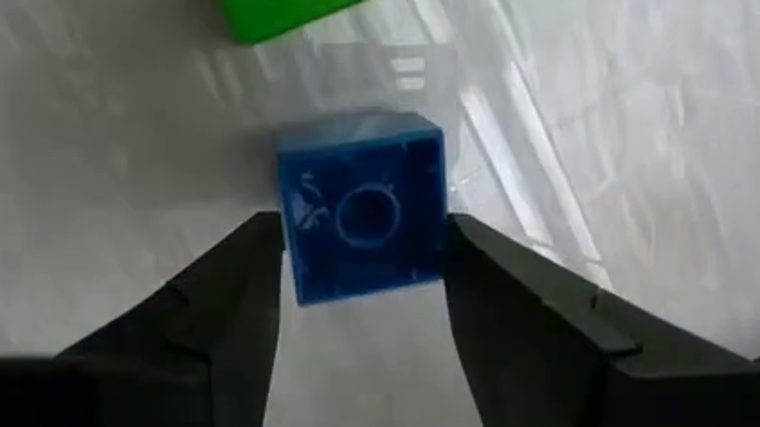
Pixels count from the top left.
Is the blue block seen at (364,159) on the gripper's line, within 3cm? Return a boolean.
true
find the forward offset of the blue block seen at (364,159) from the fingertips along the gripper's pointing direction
6mm
